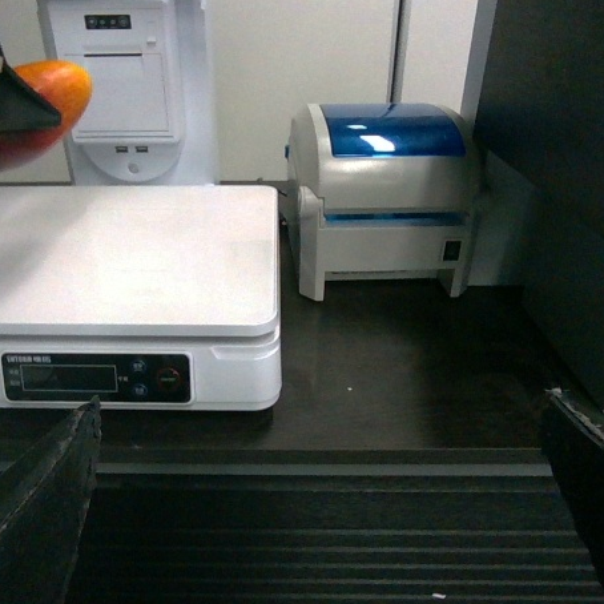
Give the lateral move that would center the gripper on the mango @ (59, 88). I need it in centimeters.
Left by 14.9 centimeters.
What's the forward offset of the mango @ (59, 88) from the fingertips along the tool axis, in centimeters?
29.7 centimeters.
